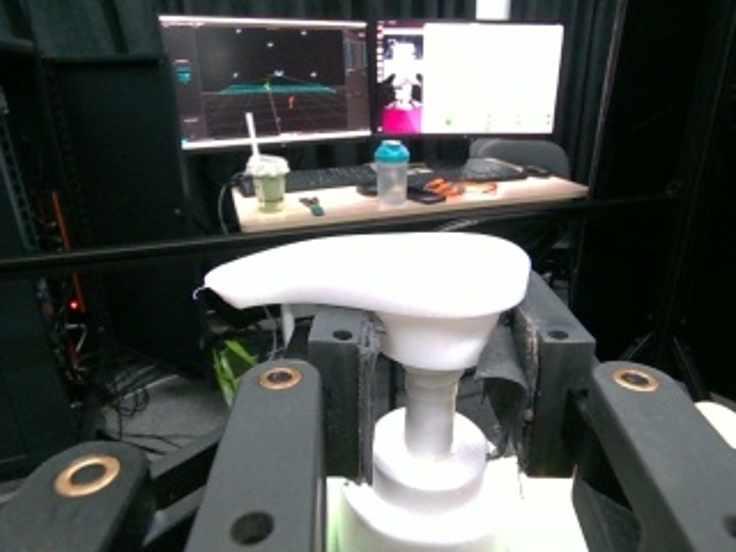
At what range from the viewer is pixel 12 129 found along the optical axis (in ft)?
4.846

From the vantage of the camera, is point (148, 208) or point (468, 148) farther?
point (468, 148)

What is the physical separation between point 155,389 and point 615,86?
1.765 m

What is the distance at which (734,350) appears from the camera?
4.364 ft

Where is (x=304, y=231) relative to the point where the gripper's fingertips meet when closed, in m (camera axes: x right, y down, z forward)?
(-0.149, -0.105, 0.976)

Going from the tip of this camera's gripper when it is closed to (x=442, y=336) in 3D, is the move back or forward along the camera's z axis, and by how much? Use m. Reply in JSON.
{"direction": "back", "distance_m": 0.020}

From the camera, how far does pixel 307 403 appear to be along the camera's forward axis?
0.068 m

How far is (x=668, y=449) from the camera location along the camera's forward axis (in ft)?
0.184

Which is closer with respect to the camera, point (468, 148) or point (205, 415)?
point (205, 415)

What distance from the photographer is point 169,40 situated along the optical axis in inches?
52.19

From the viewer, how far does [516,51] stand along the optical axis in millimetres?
1530

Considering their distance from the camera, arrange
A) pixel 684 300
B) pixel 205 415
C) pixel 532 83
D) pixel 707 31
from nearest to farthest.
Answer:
pixel 707 31
pixel 684 300
pixel 532 83
pixel 205 415

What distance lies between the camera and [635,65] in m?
1.187

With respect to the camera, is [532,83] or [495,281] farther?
[532,83]

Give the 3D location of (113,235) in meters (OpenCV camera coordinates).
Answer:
(-0.839, -0.133, 1.677)

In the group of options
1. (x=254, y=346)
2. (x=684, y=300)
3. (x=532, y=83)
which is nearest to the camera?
(x=684, y=300)

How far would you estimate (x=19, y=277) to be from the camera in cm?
94.5

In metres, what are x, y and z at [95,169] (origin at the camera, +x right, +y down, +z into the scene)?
(-0.869, -0.342, 1.619)

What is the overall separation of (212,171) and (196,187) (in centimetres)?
16.2

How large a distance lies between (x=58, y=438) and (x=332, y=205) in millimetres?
1015

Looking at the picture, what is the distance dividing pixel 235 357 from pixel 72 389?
49.1 cm

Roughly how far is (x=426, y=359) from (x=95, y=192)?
1827mm

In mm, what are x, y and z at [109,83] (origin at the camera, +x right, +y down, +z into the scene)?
(-741, -551, 1452)

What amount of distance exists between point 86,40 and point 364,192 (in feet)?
3.895

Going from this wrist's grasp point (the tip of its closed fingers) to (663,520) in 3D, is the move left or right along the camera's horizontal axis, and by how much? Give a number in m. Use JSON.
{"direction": "right", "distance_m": 0.016}

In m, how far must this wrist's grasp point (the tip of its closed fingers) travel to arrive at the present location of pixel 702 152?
1.455

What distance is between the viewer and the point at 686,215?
1321 mm
